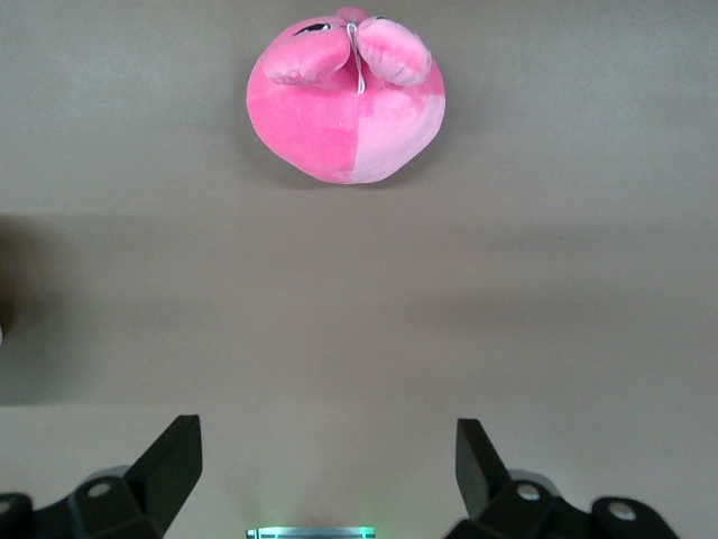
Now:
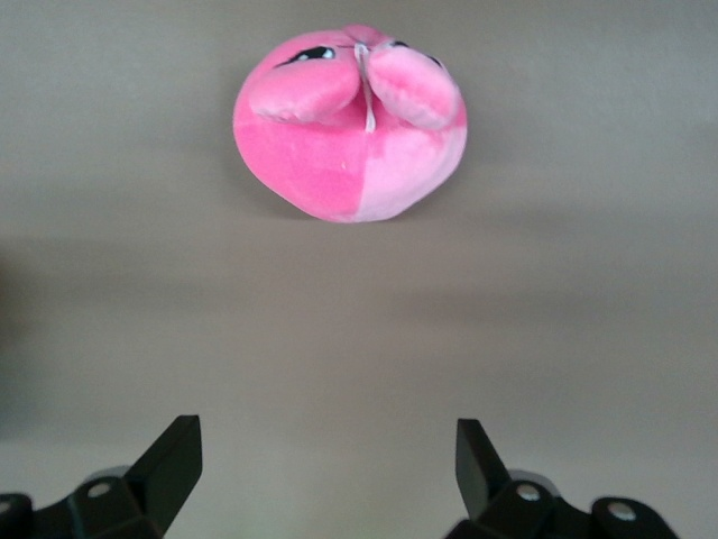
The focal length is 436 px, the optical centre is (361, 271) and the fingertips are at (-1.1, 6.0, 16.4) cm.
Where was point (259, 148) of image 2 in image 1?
[269, 116]
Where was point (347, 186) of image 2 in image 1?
[344, 142]
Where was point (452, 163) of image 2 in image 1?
[434, 127]
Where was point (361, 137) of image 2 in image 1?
[354, 98]
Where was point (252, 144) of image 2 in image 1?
[264, 113]
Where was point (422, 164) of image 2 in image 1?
[406, 123]
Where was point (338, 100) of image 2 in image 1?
[334, 62]
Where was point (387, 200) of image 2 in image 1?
[378, 157]
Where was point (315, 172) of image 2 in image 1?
[317, 131]
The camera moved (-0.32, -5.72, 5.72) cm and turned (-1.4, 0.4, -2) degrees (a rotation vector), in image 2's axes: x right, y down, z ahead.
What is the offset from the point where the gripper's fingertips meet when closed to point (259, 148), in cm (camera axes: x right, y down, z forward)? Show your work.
Same point in image 1: (269, 116)
Lens distortion: small
Corrected for the turn = (269, 116) rotated by (1.4, -0.4, 2) degrees = (271, 100)
Parallax in y = 100 - 148 = -48 px
Pixels from centre = 100 - 271 = -171 px
Depth = (focal length × move down - pixels from centre × move ahead) / parallax = (436 × (-5.72) - (-171) × 5.72) / (-48) = (-2493.92 - (-978.12)) / (-48) = -1515.8 / (-48) = 31.6 cm
Right of the camera = (x - centre x) × depth / focal length = (259 - 361) × 31.6 / 436 = -7.4 cm
Down from the camera = (y - centre y) × depth / focal length = (148 - 271) × 31.6 / 436 = -8.9 cm
From the fingertips = (right, down, depth) - fingertips = (-7.4, -8.9, 31.6) - (-1.1, 6.0, 16.4) = (-6.3, -14.9, 15.2) cm
Would the fingertips close on that exact spot? no
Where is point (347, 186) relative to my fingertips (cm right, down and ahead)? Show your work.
Same point in image 1: (344, 142)
Lens distortion: small
Corrected for the turn = (344, 142) rotated by (1.4, -0.4, 2) degrees = (346, 130)
Parallax in y = 130 - 186 = -56 px
Pixels from centre = 130 - 271 = -141 px
Depth = (focal length × move down - pixels from centre × move ahead) / parallax = (436 × (-5.72) - (-141) × 5.72) / (-56) = (-2493.92 - (-806.52)) / (-56) = -1687.4 / (-56) = 30.1 cm
Right of the camera = (x - centre x) × depth / focal length = (347 - 361) × 30.1 / 436 = -1.0 cm
Down from the camera = (y - centre y) × depth / focal length = (186 - 271) × 30.1 / 436 = -5.9 cm
From the fingertips = (right, down, depth) - fingertips = (-1.0, -5.9, 30.1) - (-1.1, 6.0, 16.4) = (0.1, -11.9, 13.7) cm
Would the fingertips close on that exact spot? no
